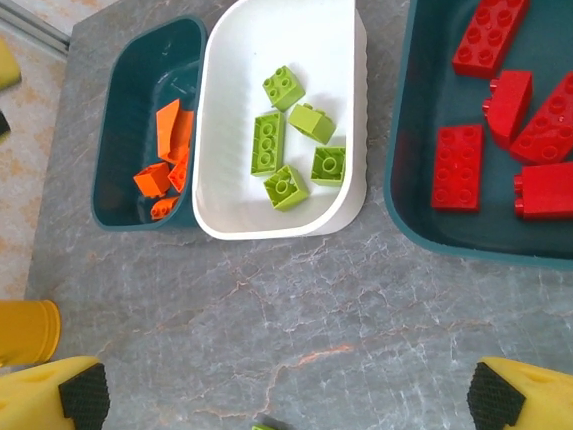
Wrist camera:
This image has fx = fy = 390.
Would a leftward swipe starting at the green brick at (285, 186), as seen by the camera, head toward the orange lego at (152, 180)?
yes
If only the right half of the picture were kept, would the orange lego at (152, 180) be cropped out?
yes
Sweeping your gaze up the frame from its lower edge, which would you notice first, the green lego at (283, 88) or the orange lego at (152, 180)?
the orange lego
